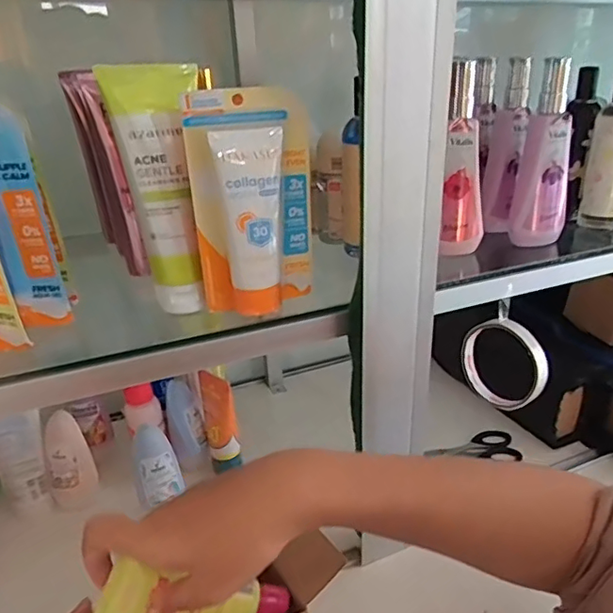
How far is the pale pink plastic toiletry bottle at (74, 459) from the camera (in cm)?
55.1
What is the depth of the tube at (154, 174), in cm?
37.4
